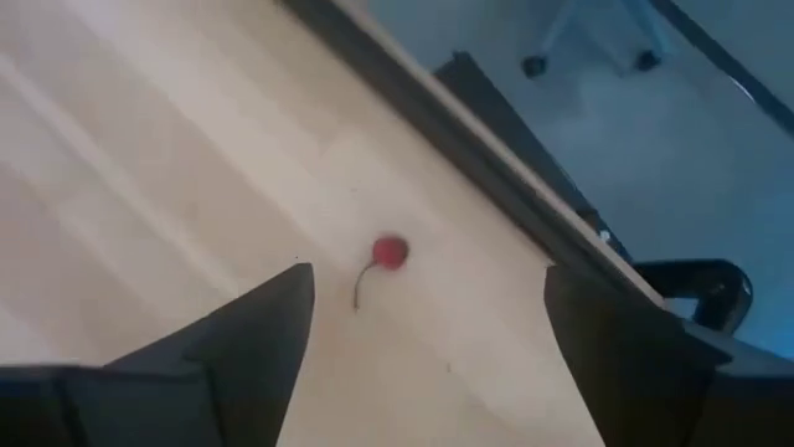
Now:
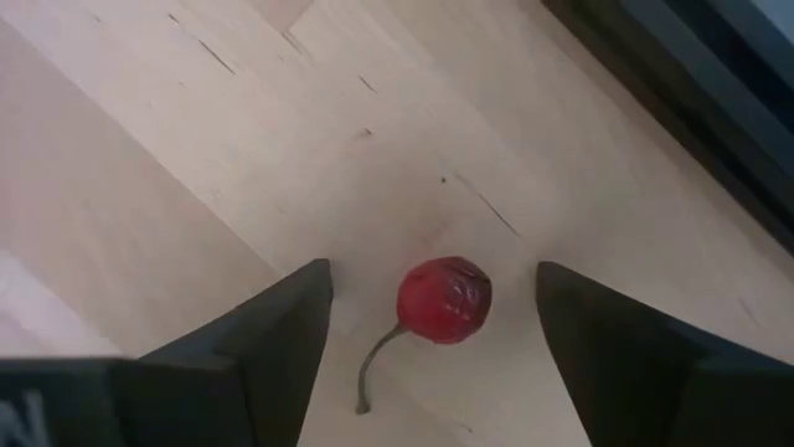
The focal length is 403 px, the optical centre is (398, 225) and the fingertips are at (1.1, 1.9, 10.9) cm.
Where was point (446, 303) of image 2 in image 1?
[393, 251]
